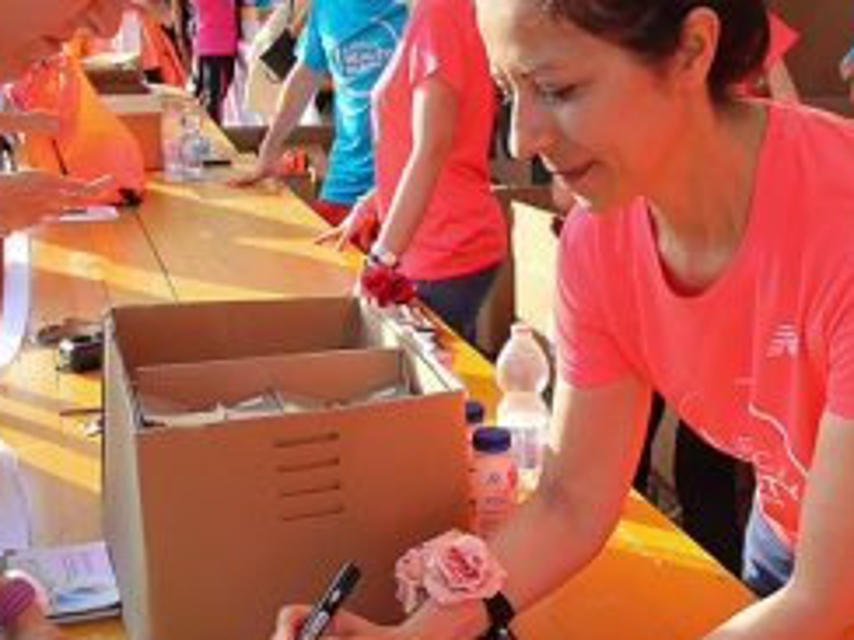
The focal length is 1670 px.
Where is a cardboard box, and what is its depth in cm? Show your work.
Position in the image: (267, 466)
Endpoints: (124, 589), (411, 344)
Apparent size = sqrt((411 - 124)^2 + (589 - 344)^2) = 377 px
True size: about 33.8 cm
Depth = focal length * true size / apparent size = 1670 * 33.8 / 377 = 149.7 cm
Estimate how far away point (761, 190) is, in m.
1.413
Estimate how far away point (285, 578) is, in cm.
149.5
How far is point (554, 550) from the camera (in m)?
1.582
